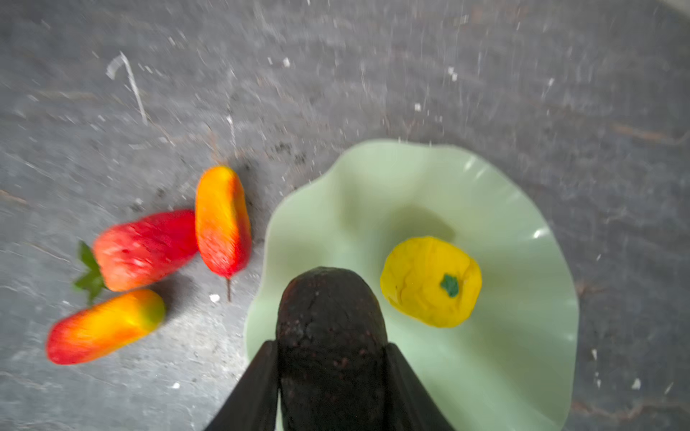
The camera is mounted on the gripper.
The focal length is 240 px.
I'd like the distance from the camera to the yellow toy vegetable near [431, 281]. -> Approx. 166 mm.
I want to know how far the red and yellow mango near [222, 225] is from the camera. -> Approx. 185 mm.
